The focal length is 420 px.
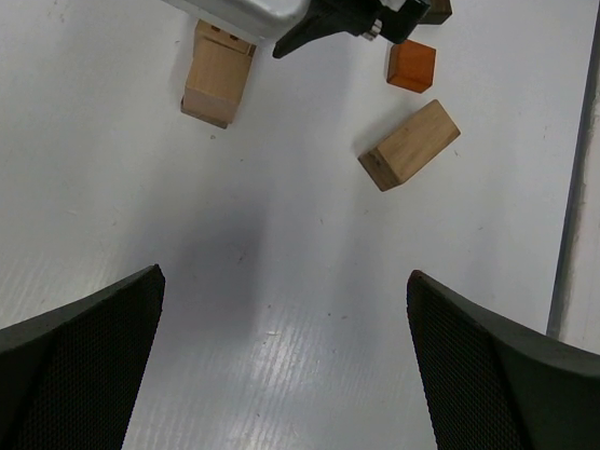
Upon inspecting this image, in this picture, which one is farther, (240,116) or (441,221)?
(441,221)

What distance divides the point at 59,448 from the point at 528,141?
0.361 m

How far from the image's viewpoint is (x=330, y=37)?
29.7cm

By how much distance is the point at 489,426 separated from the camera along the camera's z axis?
8.3 cm

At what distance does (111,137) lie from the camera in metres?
0.247

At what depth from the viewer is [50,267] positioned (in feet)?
0.753

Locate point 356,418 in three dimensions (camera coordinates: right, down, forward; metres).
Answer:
(0.036, 0.124, 0.268)

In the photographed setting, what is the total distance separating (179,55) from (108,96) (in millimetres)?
51

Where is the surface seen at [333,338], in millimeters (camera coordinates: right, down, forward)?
(22, 73, 271)

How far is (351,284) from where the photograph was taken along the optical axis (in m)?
0.279

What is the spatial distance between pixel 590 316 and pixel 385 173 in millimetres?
211

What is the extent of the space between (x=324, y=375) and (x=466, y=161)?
18.7 cm

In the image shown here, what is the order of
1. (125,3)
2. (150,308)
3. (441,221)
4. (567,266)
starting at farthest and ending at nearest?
1. (567,266)
2. (441,221)
3. (125,3)
4. (150,308)

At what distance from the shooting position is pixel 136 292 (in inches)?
5.00

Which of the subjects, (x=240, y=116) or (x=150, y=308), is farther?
(x=240, y=116)

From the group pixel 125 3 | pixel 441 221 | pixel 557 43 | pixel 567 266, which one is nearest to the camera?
pixel 125 3

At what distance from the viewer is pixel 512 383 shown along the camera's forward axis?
0.244 ft

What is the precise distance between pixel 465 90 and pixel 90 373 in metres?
0.320

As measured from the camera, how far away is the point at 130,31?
258 mm

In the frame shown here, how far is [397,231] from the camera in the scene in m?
0.293

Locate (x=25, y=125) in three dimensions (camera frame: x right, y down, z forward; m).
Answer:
(-0.154, -0.056, 0.235)

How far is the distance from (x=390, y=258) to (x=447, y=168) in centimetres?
8.3

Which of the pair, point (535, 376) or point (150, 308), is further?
point (150, 308)
